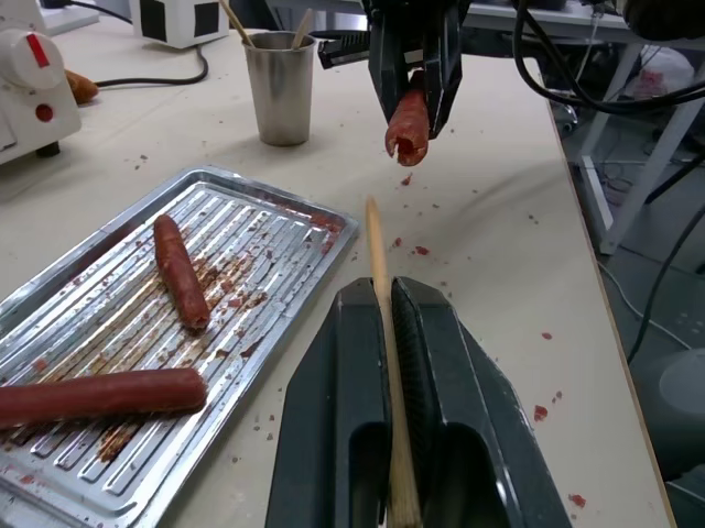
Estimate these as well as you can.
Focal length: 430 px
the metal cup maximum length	3.9 inches.
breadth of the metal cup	2.1 inches.
